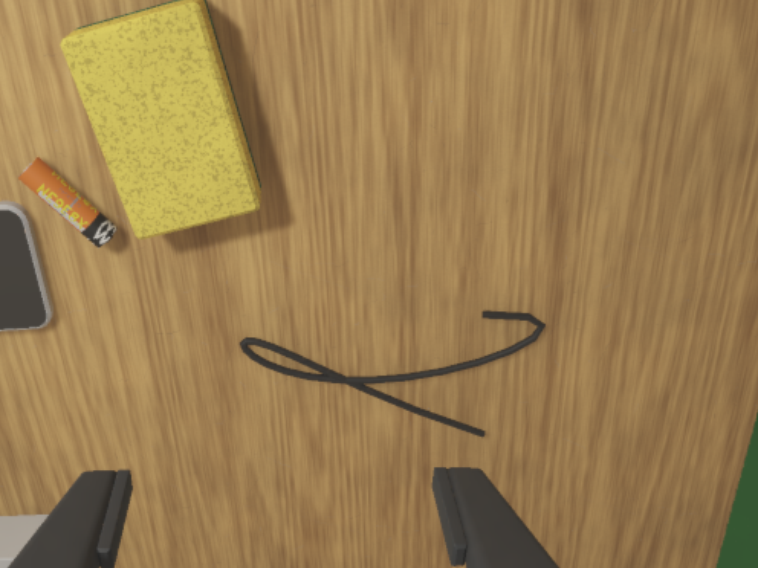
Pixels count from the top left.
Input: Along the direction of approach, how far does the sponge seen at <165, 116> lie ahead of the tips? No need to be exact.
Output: 248 millimeters
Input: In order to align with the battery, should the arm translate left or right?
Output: Left
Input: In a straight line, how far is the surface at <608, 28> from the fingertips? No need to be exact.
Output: 312 millimeters
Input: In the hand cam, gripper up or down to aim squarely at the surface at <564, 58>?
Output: Up
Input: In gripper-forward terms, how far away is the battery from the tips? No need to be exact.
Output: 263 millimeters
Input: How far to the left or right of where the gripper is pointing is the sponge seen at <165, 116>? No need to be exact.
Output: 51 millimeters to the left
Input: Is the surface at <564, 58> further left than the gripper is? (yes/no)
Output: No
